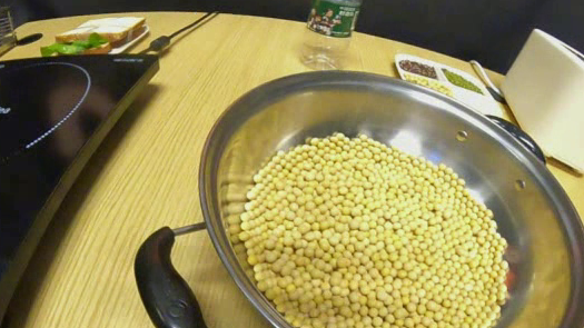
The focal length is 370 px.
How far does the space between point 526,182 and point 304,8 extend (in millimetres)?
596

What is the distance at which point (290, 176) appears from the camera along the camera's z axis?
271mm

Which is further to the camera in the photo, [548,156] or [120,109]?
[548,156]

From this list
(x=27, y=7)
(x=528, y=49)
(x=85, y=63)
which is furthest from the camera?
(x=27, y=7)

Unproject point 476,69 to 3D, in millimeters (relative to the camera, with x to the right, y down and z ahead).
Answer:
(369, -233, 634)

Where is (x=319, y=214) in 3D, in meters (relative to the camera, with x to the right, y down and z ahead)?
(0.020, 0.040, 0.248)

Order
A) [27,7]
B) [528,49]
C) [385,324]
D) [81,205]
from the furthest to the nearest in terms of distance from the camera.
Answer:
[27,7] > [528,49] > [81,205] > [385,324]

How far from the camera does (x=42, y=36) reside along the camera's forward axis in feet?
1.788

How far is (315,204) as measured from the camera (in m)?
0.255

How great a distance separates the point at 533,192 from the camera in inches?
9.63

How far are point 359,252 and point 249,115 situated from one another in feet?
0.420

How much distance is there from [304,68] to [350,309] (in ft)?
1.279

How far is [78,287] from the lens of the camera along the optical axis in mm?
191

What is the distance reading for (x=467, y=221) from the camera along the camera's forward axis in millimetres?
264

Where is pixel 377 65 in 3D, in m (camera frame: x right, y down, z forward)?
(0.136, -0.184, 0.543)

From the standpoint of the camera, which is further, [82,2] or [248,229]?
[82,2]

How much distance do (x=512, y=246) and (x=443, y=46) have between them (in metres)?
0.587

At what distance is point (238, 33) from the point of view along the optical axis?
1.894 ft

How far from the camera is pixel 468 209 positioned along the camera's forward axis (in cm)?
27.3

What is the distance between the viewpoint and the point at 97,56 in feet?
1.136

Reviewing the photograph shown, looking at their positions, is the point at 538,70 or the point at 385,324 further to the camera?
the point at 538,70

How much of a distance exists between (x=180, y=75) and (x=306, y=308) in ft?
1.194

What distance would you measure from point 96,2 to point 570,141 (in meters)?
0.982
